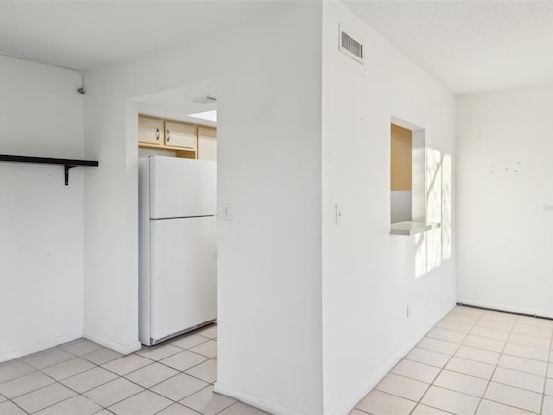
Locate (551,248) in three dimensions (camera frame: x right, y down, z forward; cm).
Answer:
(280, 42, 421)

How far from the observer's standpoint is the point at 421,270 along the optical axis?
357cm

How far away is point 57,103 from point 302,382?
3026 millimetres

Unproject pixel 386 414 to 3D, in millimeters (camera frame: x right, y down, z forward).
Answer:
(641, 1212, 2393)

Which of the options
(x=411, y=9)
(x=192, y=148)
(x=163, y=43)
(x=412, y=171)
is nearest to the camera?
(x=411, y=9)

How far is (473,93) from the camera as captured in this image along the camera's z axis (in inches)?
178

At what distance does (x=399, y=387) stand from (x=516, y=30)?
2.51 metres

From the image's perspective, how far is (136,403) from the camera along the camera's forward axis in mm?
2522

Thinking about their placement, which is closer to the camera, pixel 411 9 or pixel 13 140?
pixel 411 9

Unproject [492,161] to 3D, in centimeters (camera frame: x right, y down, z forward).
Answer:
(234, -50, 447)

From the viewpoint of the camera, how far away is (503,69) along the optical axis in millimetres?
3652

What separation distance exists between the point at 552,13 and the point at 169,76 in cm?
251

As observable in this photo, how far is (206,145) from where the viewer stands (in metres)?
4.91

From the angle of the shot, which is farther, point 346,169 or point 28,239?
point 28,239

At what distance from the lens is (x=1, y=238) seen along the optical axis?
10.3 ft

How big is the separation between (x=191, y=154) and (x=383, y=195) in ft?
8.78

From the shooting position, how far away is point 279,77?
2.34 metres

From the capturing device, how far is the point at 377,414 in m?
2.39

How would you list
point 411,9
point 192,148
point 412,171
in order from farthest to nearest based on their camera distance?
point 192,148 > point 412,171 > point 411,9

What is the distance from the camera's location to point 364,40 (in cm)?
258

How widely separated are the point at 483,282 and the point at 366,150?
9.32ft

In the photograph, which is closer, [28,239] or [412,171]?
[28,239]

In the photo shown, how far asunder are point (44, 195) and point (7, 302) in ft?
2.95
